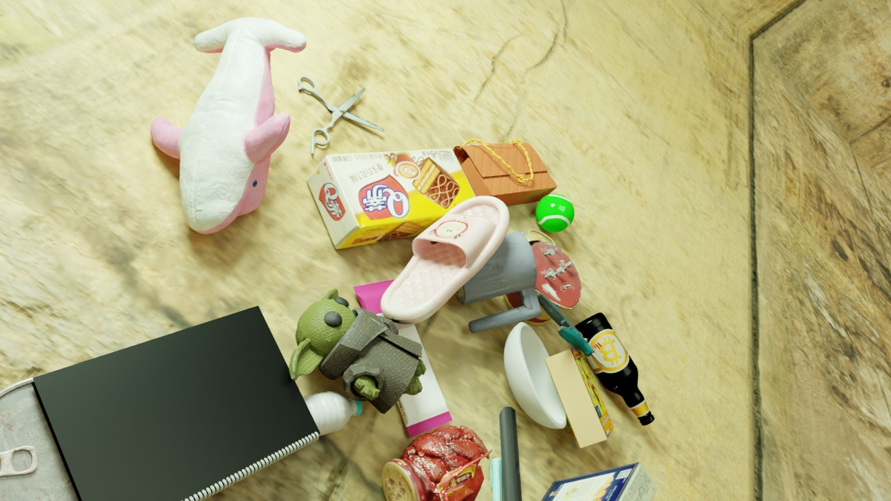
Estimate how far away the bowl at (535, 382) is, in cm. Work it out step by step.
Edge pixels: (519, 322), (550, 428)
Actual span parallel to the image plane ≈ 15.0 cm
Span in the image = √((550 - 519)² + (428 - 322)²) = 110 px
Focal length ≈ 640 px
Distance = focal length × actual span / span in the image = 640 × 15.0 / 110 = 87.3 cm
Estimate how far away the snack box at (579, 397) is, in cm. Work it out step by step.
Edge pixels: (563, 351), (599, 442)
Actual span parallel to the image plane ≈ 13.8 cm
Span in the image = √((599 - 563)² + (442 - 351)²) = 98 px
Distance = focal length × actual span / span in the image = 640 × 13.8 / 98 = 90.1 cm
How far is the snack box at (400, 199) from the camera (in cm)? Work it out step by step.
Edge pixels: (316, 206), (467, 179)
Actual span parallel to the image plane ≈ 21.3 cm
Span in the image = √((467 - 316)² + (206 - 179)²) = 153 px
Distance = focal length × actual span / span in the image = 640 × 21.3 / 153 = 89.1 cm
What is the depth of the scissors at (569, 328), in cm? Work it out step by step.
Edge pixels: (536, 292), (592, 356)
Actual span parallel to the image plane ≈ 12.0 cm
Span in the image = √((592 - 536)² + (356 - 292)²) = 85 px
Distance = focal length × actual span / span in the image = 640 × 12.0 / 85 = 90.4 cm
